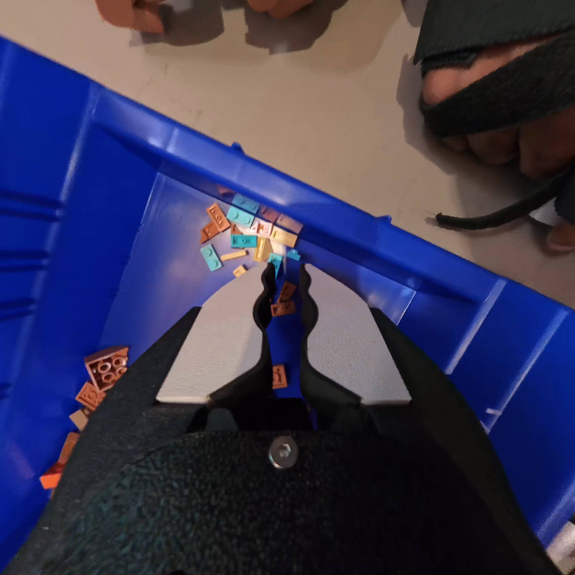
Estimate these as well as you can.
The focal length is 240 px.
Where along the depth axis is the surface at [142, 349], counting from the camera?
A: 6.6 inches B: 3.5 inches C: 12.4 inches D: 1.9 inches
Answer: A
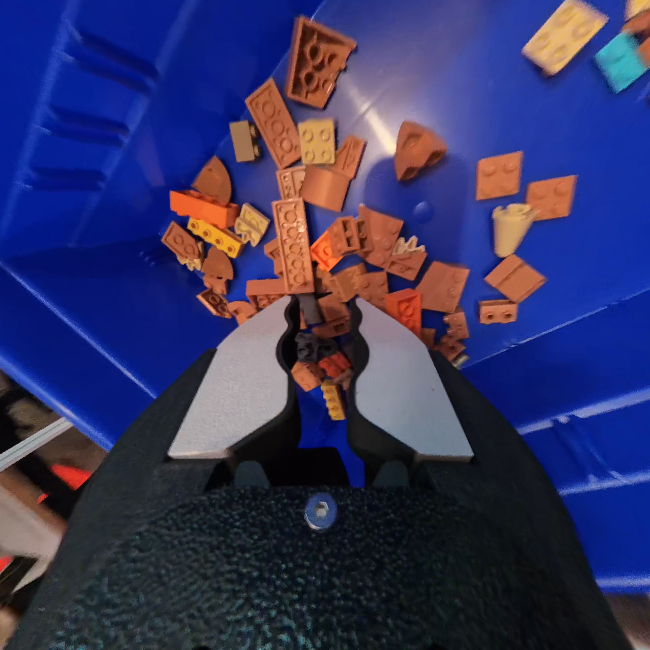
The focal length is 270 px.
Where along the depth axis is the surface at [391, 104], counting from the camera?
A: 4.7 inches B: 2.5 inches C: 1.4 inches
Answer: A
